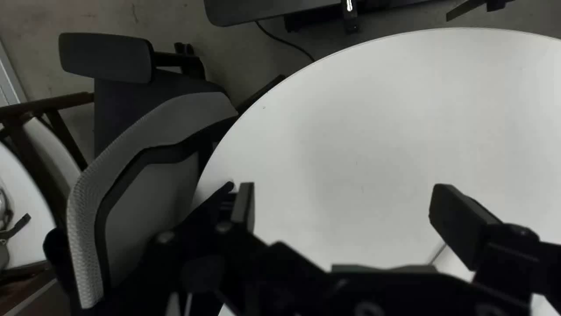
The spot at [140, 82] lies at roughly 74.7 centimeters from the camera.
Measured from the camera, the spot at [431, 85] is 49.1 centimeters away.
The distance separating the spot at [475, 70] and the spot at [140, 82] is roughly 67.2 centimeters.
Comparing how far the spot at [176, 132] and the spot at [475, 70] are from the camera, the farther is the spot at [176, 132].
